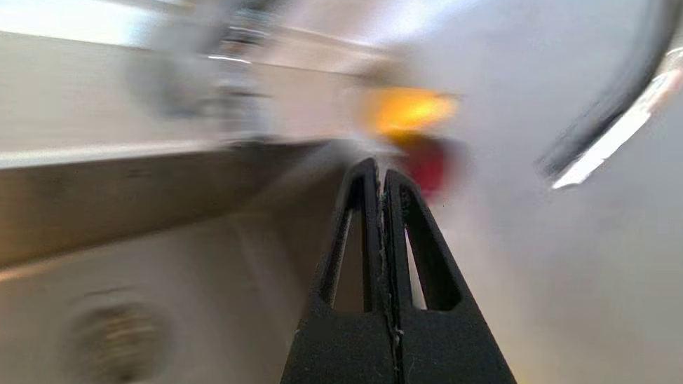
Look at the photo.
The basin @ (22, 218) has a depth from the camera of 13.2 in.
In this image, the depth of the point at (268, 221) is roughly 26.0 in.
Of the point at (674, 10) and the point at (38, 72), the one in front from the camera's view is the point at (38, 72).
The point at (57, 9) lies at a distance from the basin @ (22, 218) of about 6.1 in.
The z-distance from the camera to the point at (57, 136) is 11.1 in.
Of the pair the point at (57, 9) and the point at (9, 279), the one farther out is the point at (9, 279).
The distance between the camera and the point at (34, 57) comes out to 11.6 in.
